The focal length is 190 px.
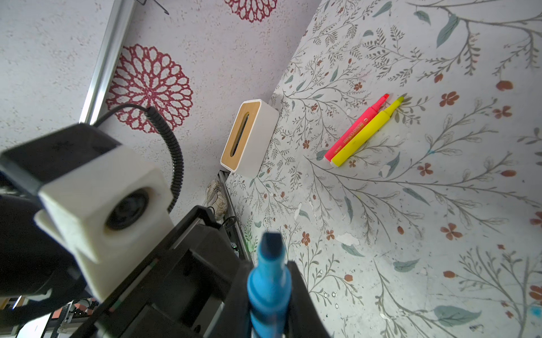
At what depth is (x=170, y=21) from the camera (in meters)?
0.444

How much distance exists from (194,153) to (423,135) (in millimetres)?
579

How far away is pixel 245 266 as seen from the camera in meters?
0.081

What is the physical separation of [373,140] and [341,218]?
0.113 meters

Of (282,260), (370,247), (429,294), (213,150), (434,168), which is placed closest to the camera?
(282,260)

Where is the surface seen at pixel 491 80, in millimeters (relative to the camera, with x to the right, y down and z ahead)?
(223, -79, 189)

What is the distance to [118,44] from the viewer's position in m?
0.409

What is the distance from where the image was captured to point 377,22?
321mm

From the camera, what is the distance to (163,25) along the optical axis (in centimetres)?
44.3

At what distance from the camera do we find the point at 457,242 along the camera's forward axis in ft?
0.572

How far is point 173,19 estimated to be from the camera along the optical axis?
44.5cm

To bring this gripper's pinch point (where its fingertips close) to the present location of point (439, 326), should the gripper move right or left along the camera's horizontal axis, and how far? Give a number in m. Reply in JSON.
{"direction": "right", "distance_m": 0.152}

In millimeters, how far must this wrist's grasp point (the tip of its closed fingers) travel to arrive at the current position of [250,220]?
354

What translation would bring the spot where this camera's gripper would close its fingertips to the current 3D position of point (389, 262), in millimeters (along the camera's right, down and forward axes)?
(135, 53, 117)

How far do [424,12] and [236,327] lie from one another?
0.392 metres

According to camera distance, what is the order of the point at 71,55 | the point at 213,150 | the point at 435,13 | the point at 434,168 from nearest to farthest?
1. the point at 434,168
2. the point at 435,13
3. the point at 71,55
4. the point at 213,150

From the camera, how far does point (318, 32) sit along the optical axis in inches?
17.76

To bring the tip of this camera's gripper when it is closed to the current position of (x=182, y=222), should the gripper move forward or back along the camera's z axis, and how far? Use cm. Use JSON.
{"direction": "forward", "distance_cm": 4.9}

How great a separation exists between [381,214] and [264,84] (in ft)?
1.620

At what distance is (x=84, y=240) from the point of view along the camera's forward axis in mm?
64

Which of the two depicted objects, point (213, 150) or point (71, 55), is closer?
point (71, 55)

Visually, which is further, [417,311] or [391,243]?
[391,243]

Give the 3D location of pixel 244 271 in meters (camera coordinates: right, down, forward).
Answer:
(-0.010, 0.041, 0.078)

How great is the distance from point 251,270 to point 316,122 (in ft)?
1.085

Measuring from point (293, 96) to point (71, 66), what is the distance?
1.632 ft

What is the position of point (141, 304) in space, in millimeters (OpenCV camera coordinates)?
(-67, 69, 99)

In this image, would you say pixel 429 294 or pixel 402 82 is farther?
pixel 402 82
